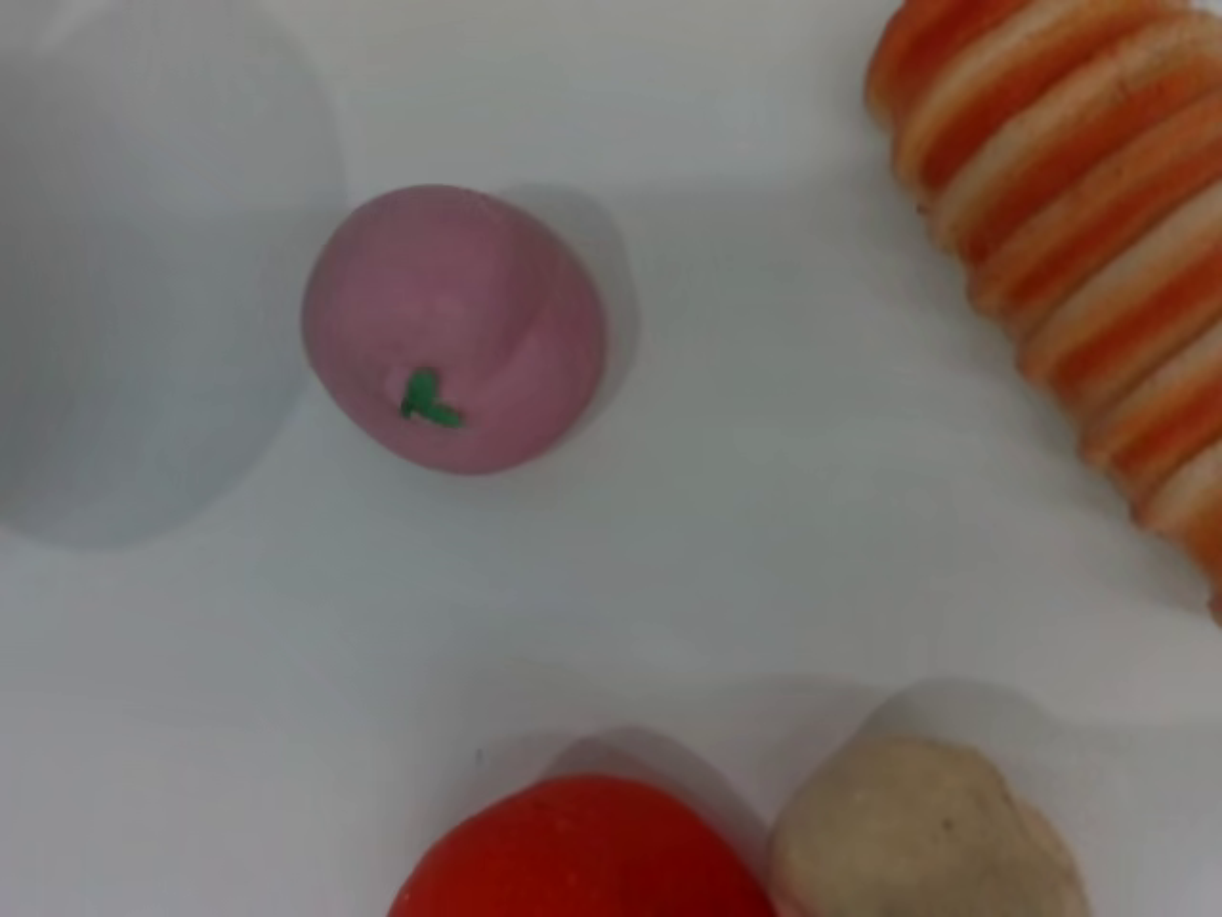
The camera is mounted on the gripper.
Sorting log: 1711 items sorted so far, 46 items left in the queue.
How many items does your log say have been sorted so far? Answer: 1711 items
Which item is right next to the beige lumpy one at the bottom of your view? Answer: The smooth bright red item is right next to it.
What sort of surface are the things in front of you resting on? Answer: They are resting on a plain, pale, smooth surface.
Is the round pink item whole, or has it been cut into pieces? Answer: Whole
